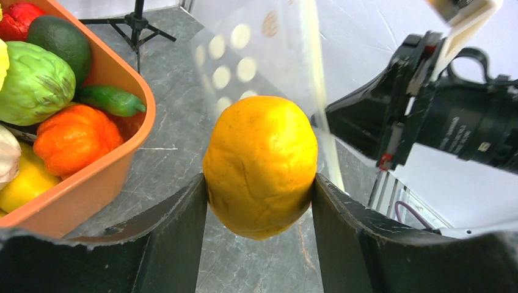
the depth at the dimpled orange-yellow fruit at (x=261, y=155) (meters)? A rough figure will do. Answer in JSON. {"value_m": 0.11}
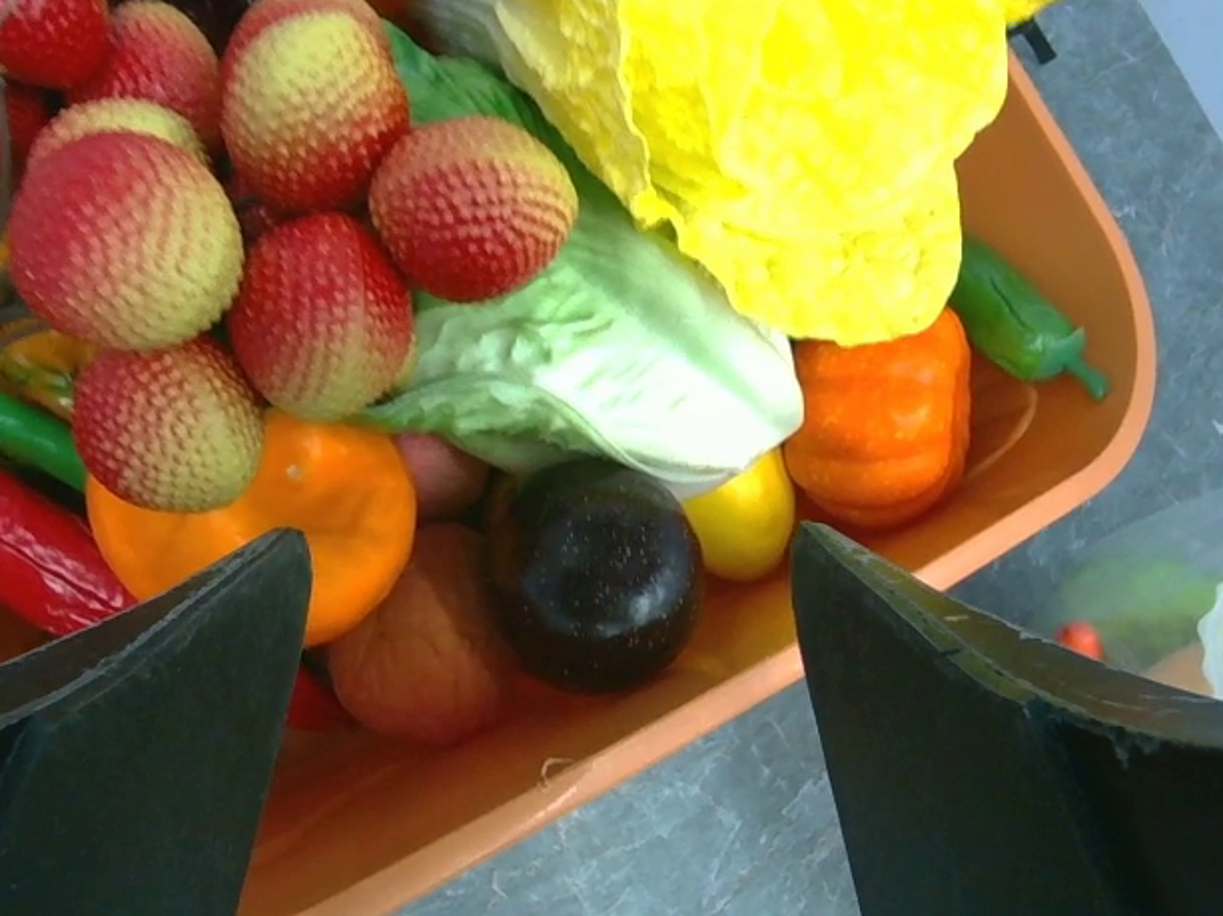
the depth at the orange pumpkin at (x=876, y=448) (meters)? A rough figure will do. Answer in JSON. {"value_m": 0.27}
